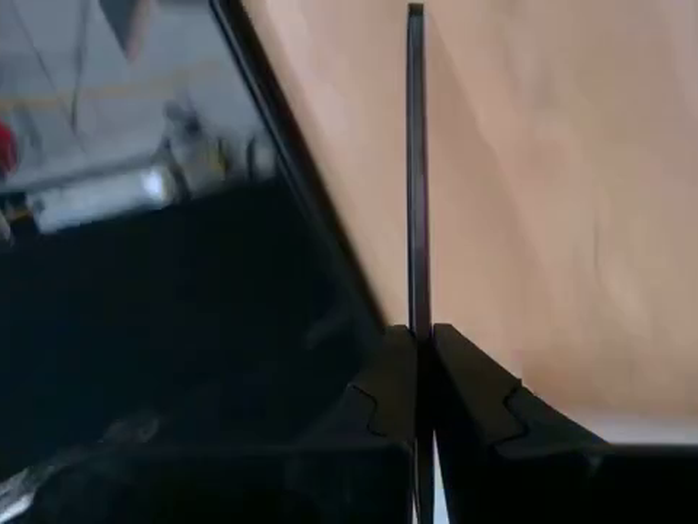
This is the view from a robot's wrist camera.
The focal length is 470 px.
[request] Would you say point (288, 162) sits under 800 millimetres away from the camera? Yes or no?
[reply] Yes
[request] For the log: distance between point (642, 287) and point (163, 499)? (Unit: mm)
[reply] 229 millimetres
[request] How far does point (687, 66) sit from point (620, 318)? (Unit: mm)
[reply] 116 millimetres
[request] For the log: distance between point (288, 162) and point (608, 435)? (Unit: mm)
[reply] 297 millimetres
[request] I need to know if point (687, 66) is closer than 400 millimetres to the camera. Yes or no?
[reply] Yes
